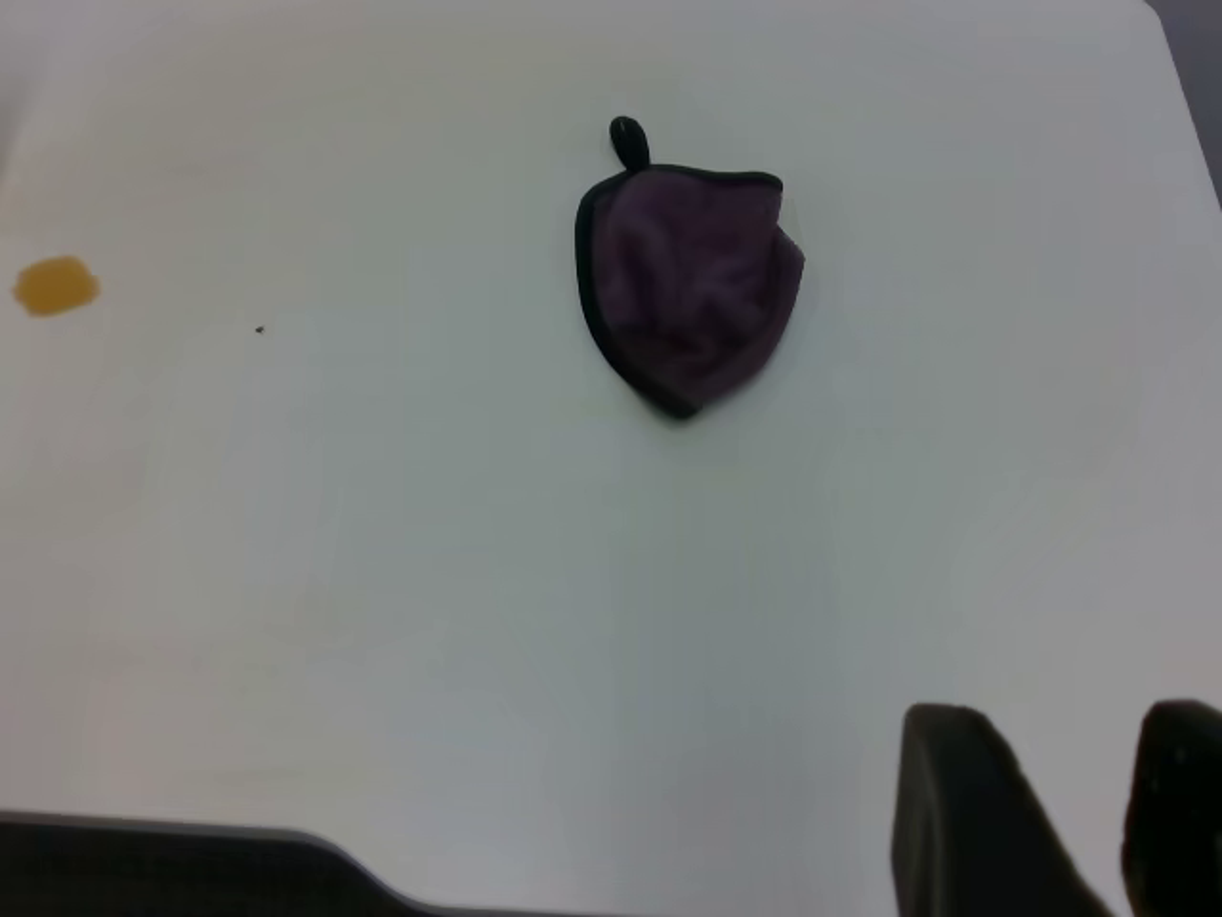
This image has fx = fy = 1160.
how wide the rag is? Tell me briefly. Around 4.8 inches across.
Tell me the distance between the camera and the stain. Tell me briefly. Depth: 23.2 inches.
Estimate, in the real 3D scene, the distance from the rag @ (x=692, y=287) to the stain @ (x=56, y=287). Tell me briefly. The distance is about 12.6 inches.
